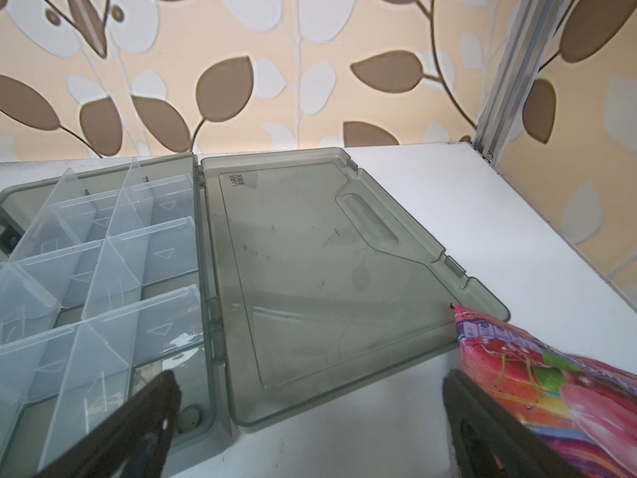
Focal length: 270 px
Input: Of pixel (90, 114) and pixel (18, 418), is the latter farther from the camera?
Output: No.
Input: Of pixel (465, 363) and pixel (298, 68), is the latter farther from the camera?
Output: Yes.
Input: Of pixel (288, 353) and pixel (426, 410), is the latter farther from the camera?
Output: No.
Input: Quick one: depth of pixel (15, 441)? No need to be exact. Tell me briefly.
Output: 160 millimetres from the camera.
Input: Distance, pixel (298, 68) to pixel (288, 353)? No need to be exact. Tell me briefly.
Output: About 377 millimetres, straight-line.
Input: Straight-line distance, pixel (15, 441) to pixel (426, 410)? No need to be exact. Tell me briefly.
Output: My estimate is 251 millimetres.
